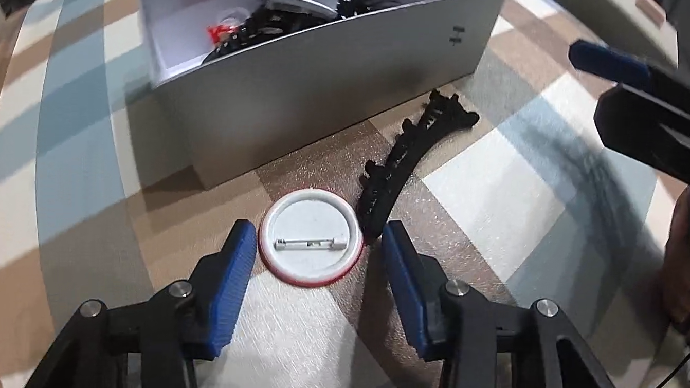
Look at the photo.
(1) Which of the grey box at pixel (256, 104) or the round white badge would a compact lightbox more easily hold for photographing?
Solution: The round white badge
(2) Suppose the right arm holds the grey box at pixel (256, 104) and the left arm holds the round white badge, each across its width. Which arm has its fingers closer together, right arm or left arm?
Solution: Left arm
